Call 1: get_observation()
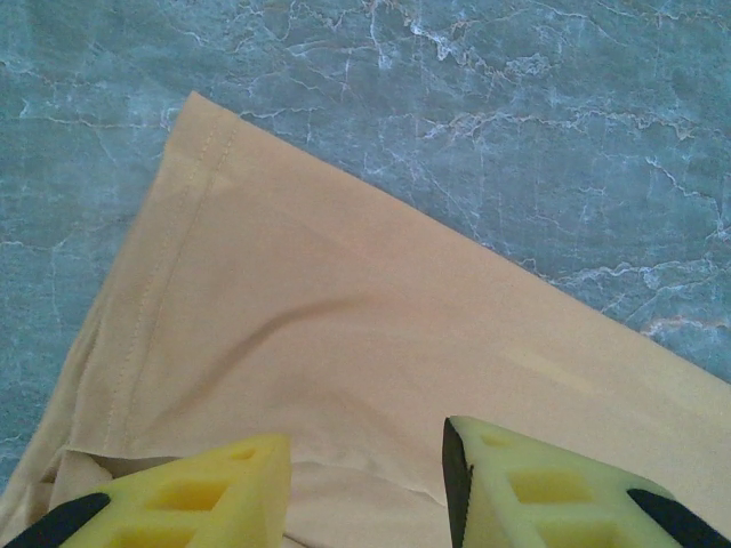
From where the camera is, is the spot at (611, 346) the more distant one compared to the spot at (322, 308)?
Yes
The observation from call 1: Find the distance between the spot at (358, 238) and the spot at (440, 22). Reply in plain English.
The spot at (440, 22) lies at a distance from the spot at (358, 238) of about 9.2 centimetres.
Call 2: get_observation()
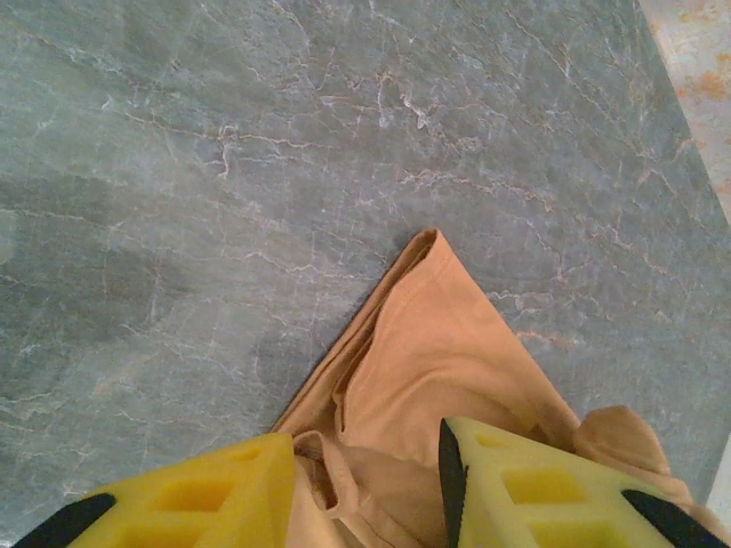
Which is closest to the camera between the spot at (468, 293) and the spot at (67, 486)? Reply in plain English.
Out of the spot at (468, 293) and the spot at (67, 486), closest to the camera is the spot at (67, 486).
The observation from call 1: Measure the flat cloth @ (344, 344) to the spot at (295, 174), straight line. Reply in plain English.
The estimated distance from the spot at (295, 174) to the flat cloth @ (344, 344) is 6.8 centimetres.
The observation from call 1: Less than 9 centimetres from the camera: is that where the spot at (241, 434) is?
No
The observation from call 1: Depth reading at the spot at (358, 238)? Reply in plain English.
The distance from the camera to the spot at (358, 238) is 17.5 centimetres.
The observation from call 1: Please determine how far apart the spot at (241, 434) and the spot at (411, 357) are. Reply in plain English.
From the spot at (241, 434) to the spot at (411, 357) it is 7.2 centimetres.
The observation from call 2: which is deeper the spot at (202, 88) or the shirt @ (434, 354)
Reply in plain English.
Of the pair the spot at (202, 88) and the shirt @ (434, 354), the one farther out is the shirt @ (434, 354).
